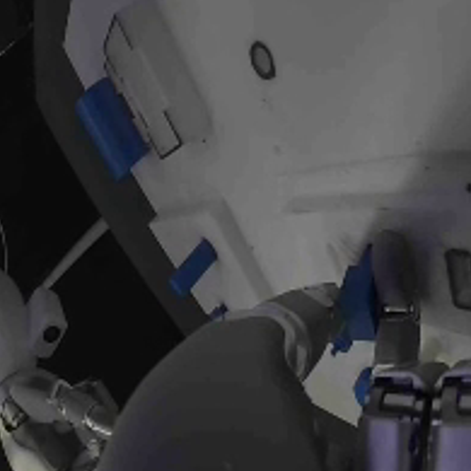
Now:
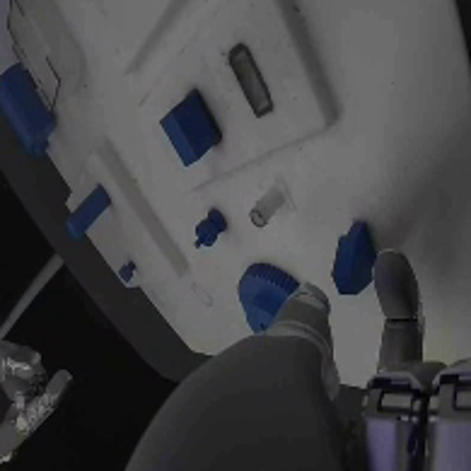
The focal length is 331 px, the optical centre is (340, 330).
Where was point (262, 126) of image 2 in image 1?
[456, 315]
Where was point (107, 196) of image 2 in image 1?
[214, 253]
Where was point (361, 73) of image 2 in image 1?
out of view
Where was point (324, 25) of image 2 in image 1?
out of view
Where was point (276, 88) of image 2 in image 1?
out of view
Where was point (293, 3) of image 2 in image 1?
out of view
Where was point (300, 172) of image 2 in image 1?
out of view
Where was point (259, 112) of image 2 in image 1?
[460, 305]
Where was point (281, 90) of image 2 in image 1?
out of view
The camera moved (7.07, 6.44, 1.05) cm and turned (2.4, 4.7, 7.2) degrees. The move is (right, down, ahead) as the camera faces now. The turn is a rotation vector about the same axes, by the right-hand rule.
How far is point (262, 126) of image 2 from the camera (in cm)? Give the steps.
In image 1: (456, 315)
Lens distortion: too large to triangulate
Depth ≈ 12.8 cm
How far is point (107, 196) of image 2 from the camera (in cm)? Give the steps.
In image 1: (214, 253)
Lens distortion: too large to triangulate
Depth ≈ 22.0 cm
